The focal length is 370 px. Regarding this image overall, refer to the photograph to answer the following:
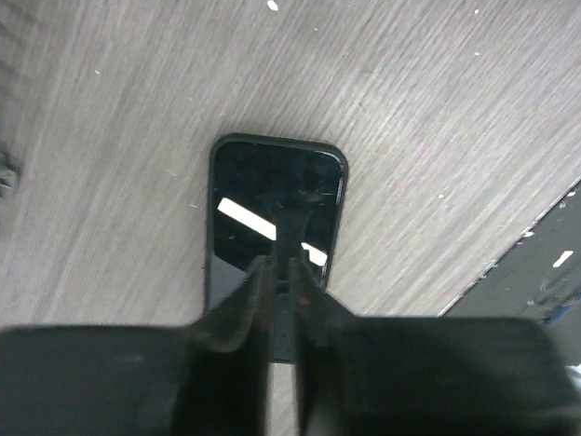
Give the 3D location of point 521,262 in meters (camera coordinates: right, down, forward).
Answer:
(0.143, 0.027, 0.225)

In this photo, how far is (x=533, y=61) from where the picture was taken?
7.09 inches

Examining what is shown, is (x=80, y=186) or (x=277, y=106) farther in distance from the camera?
(x=80, y=186)

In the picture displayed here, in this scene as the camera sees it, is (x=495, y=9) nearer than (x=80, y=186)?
Yes

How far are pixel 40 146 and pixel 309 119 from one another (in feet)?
0.497

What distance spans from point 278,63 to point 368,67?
0.148ft

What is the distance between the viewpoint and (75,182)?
211mm

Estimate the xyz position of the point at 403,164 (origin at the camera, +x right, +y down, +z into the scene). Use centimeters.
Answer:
(6.3, -3.0, 20.2)

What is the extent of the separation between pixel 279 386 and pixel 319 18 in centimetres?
24.2

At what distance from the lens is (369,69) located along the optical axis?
18.4cm

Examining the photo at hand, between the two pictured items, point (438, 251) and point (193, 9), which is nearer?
point (193, 9)

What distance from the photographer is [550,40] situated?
6.95 inches

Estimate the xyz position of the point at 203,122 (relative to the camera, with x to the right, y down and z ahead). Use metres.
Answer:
(-0.047, -0.051, 0.196)

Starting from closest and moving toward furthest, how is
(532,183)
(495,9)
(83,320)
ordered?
(495,9) < (532,183) < (83,320)

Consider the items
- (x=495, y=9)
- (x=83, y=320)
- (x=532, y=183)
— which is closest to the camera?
(x=495, y=9)

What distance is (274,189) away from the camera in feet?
0.650

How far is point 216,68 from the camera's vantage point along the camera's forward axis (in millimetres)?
185

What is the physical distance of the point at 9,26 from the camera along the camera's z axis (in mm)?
180

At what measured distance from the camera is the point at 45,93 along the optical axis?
192 mm

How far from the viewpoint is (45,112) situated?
0.196m

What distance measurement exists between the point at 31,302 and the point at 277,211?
0.610 feet

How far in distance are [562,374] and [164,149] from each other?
20.1cm

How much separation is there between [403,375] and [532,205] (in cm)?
22.2
